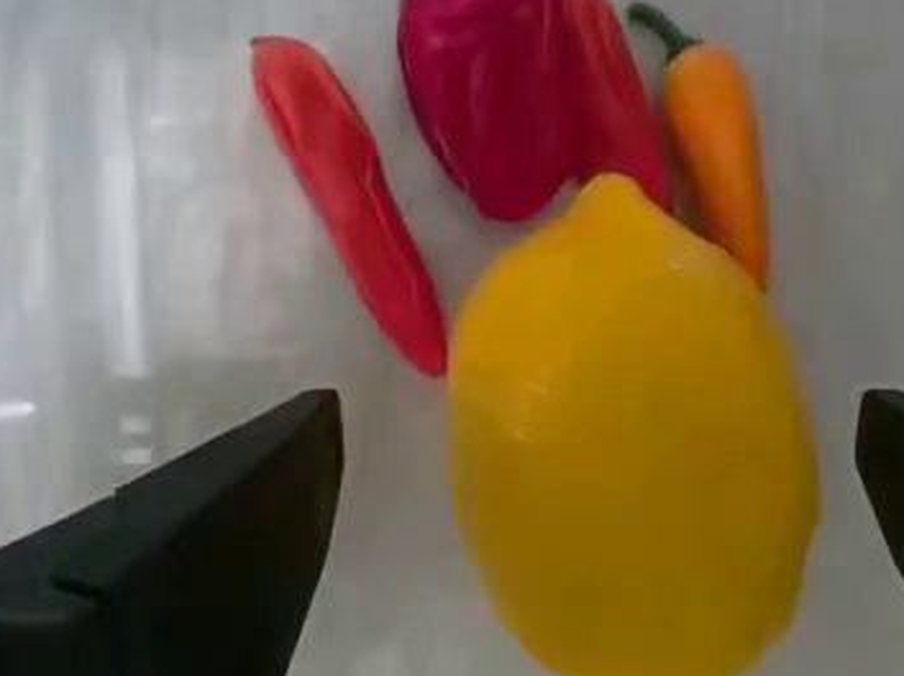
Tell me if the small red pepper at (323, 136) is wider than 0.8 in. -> nope
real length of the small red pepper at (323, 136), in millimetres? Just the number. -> 56
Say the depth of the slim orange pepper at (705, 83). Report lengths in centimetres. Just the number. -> 13.1
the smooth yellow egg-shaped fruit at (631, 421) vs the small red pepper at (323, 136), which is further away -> small red pepper
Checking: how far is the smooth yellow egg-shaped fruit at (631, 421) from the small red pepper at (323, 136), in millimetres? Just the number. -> 62
